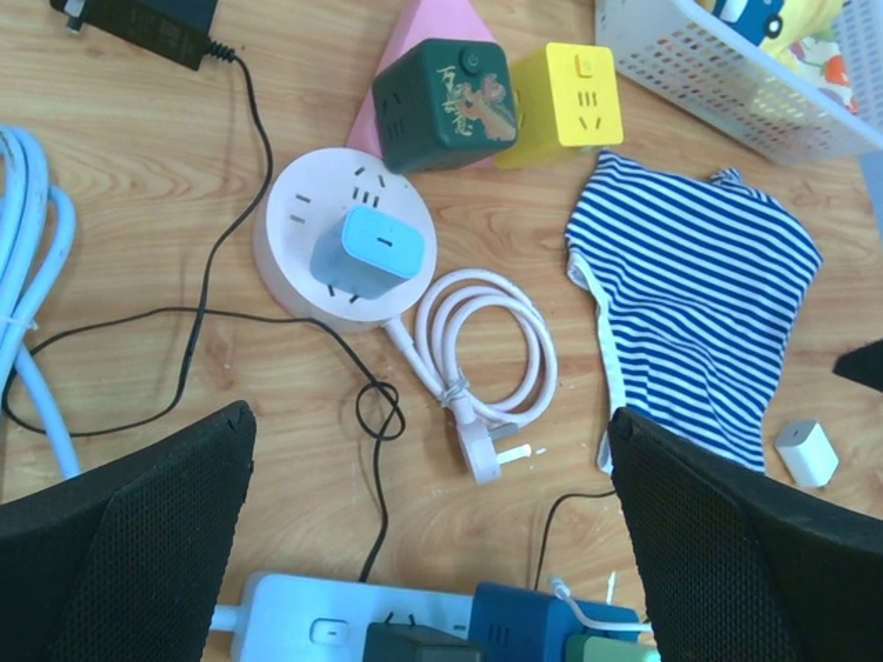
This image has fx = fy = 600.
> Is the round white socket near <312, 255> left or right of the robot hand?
Left, judging by the image.
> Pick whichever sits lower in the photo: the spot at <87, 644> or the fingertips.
In the photo, the spot at <87, 644> appears lower than the fingertips.
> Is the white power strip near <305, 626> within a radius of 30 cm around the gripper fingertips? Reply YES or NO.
YES
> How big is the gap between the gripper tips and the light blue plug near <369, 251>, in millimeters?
About 143 mm from the light blue plug near <369, 251>.
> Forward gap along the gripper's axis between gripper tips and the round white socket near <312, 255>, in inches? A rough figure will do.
Around 6 in to go.
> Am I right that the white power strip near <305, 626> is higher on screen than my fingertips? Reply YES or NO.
NO.
